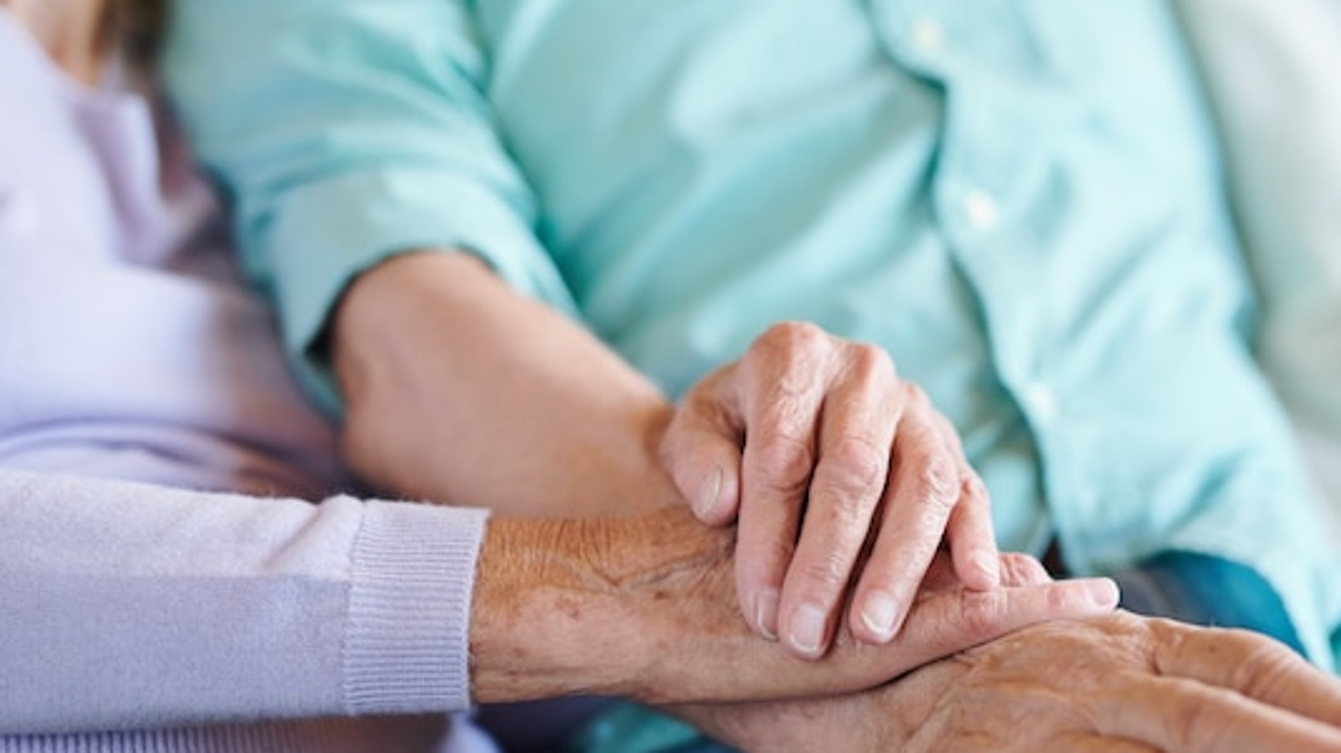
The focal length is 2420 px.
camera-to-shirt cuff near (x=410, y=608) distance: 80.3 cm
